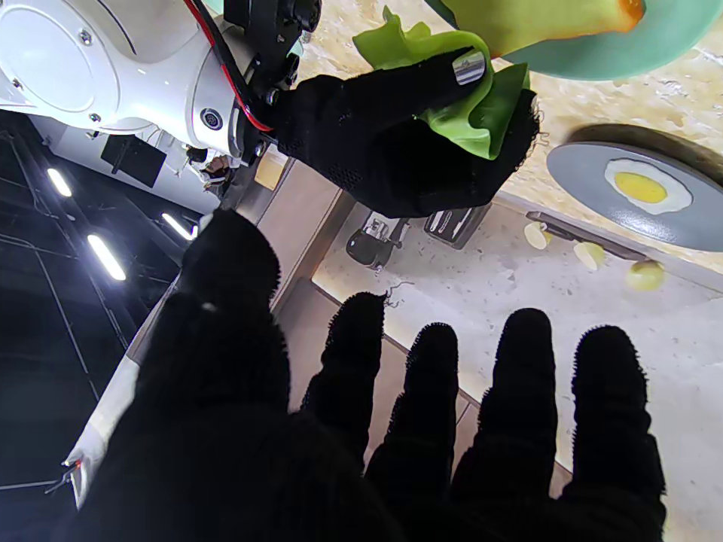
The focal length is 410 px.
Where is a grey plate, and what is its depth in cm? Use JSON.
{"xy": [714, 228], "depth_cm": 35.3}
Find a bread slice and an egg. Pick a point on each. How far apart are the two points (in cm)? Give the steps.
Bread slice: pixel (513, 23), depth ≈ 23.7 cm
Egg: pixel (647, 187), depth ≈ 36.2 cm
Difference across the image ≈ 17.2 cm
Depth difference = 36.2 − 23.7 = 12.5 cm
Distance = √(difference across the image² + depth difference²) = √(17.2² + 12.5²) = 21.3 cm
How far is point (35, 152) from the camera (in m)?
4.901
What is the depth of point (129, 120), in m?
0.239
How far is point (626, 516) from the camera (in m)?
0.092
